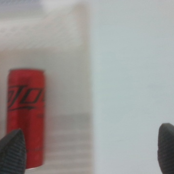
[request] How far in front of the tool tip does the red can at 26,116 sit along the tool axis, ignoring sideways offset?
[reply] About 17.3 cm
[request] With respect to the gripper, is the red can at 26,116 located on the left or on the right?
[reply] Left
